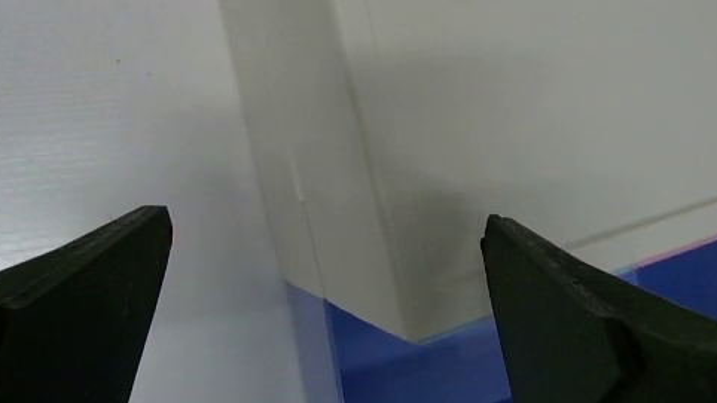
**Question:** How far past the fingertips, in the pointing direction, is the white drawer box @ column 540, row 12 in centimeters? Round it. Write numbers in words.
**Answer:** Six centimetres

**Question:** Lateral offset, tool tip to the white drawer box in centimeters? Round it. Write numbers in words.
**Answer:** Six centimetres to the right

